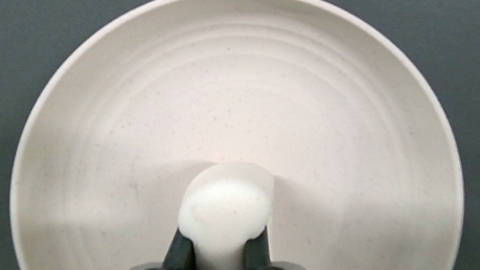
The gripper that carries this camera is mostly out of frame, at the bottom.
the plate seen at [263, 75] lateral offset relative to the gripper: 17 mm right
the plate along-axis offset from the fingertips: 32 mm
